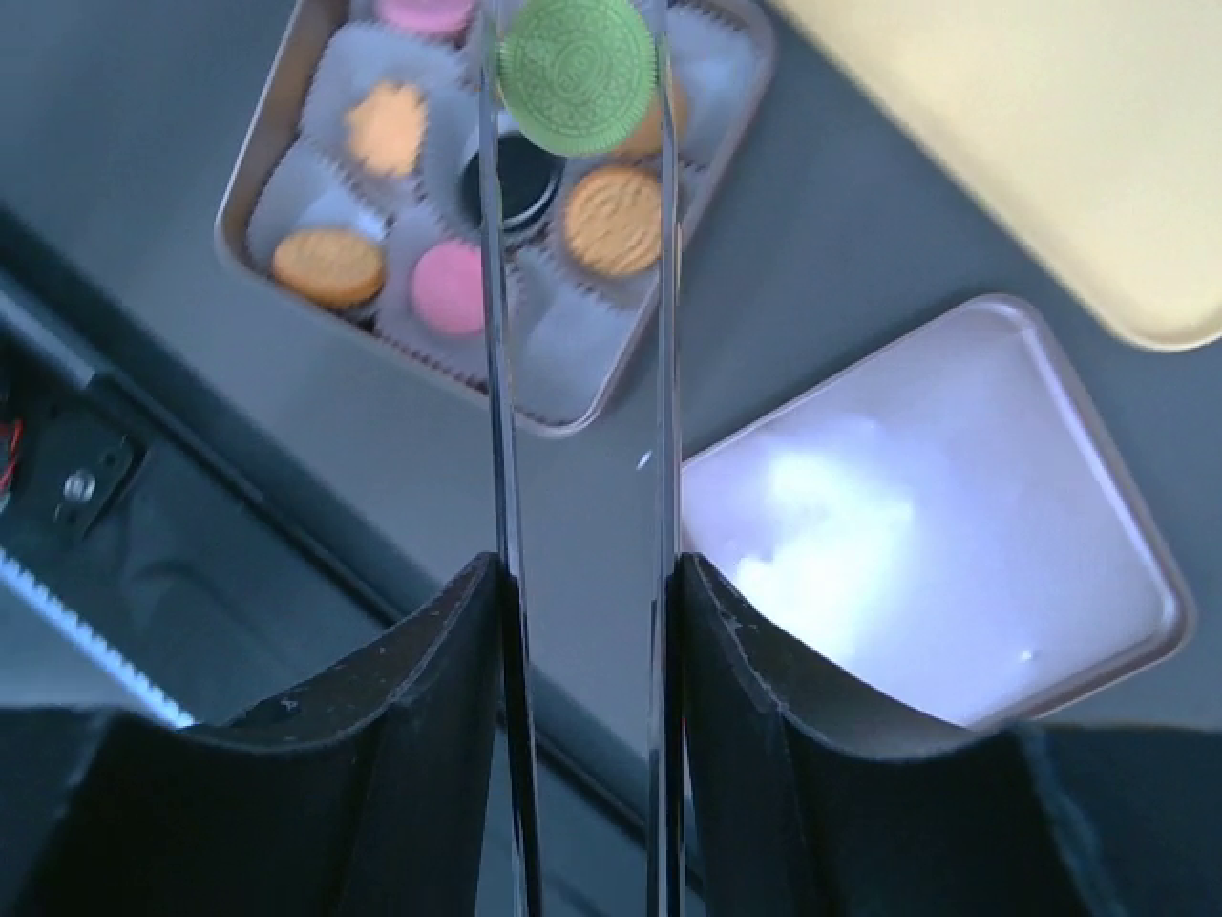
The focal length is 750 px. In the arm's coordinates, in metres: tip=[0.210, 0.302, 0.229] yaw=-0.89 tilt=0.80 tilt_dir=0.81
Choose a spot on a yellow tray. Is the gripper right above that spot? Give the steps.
Yellow tray: pixel (1072, 113)
Where the gripper would land: (652, 470)
Gap right in the picture ~ 0.178 m
Gap up in the picture ~ 0.158 m
Picture right, in the arm's axes = (cos(yaw), sin(yaw)) = (cos(-0.89), sin(-0.89)) = (0.629, -0.777)
Picture up, in the arm's axes = (-sin(yaw), cos(yaw)) = (0.777, 0.629)
Move = gap right * picture right + gap up * picture up = 0.178 * (0.629, -0.777) + 0.158 * (0.777, 0.629) = (0.235, -0.039) m
Target = tip + move = (0.210, 0.302) + (0.235, -0.039) = (0.445, 0.263) m
Distance to move = sqrt(0.235**2 + (-0.039)**2) = 0.238 m
Lined up (within 0.02 m)? 0.238 >= 0.02, so no
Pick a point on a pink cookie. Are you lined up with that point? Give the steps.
Pink cookie: pixel (447, 277)
Where the gripper would land: (652, 470)
Gap right in the picture ~ -0.092 m
Gap up in the picture ~ 0.087 m
Picture right, in the arm's axes = (cos(yaw), sin(yaw)) = (cos(-0.89), sin(-0.89)) = (0.629, -0.777)
Picture up, in the arm's axes = (-sin(yaw), cos(yaw)) = (0.777, 0.629)
Move = gap right * picture right + gap up * picture up = -0.092 * (0.629, -0.777) + 0.087 * (0.777, 0.629) = (0.010, 0.126) m
Target = tip + move = (0.210, 0.302) + (0.010, 0.126) = (0.220, 0.428) m
Distance to move = sqrt(0.010**2 + 0.126**2) = 0.126 m
Lined up (within 0.02 m)? 0.126 >= 0.02, so no
